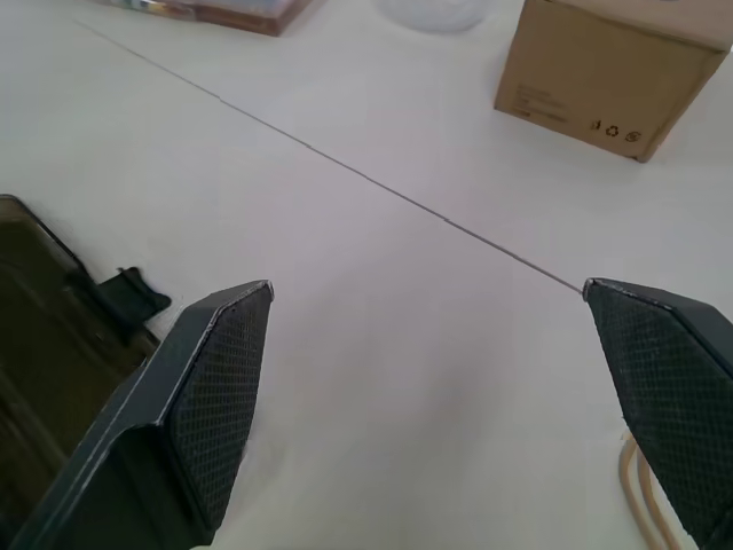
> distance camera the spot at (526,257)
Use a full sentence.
The range from the camera to the spot at (526,257) is 260 millimeters.
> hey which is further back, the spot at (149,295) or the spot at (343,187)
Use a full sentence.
Looking at the spot at (149,295) and the spot at (343,187), the one further back is the spot at (343,187).
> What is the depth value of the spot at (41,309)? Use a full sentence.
The estimated depth of the spot at (41,309) from the camera is 218 millimeters.
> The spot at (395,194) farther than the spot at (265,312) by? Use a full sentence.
The spot at (395,194) is farther from the camera than the spot at (265,312) by 196 millimeters.
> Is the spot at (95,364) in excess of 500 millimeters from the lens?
No.
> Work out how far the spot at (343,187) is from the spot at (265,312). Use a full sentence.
The direct distance between the spot at (343,187) and the spot at (265,312) works out to 207 millimeters.
